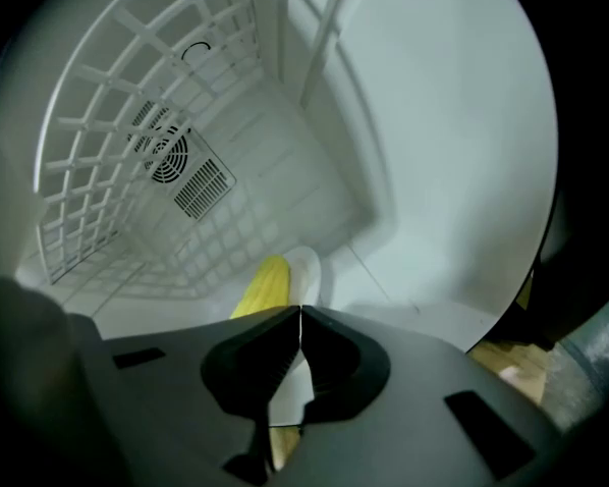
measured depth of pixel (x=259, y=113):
15.0 cm
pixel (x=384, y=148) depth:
8.4 cm
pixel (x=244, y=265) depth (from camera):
24.9 cm
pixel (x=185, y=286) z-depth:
25.5 cm
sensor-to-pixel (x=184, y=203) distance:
19.0 cm
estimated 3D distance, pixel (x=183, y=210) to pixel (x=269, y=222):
13.5 cm
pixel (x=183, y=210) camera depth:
19.5 cm
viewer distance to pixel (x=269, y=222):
22.1 cm
